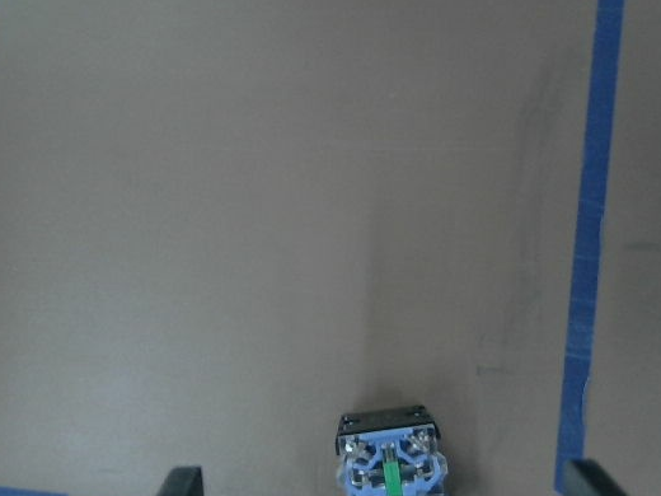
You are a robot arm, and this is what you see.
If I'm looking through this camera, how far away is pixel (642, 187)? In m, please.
0.219 m
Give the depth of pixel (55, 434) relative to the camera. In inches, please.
9.0 in
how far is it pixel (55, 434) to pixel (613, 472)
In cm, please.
21.3 cm
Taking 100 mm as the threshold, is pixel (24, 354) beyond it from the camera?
Yes
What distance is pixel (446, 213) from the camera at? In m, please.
0.222 m
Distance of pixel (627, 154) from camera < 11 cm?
No
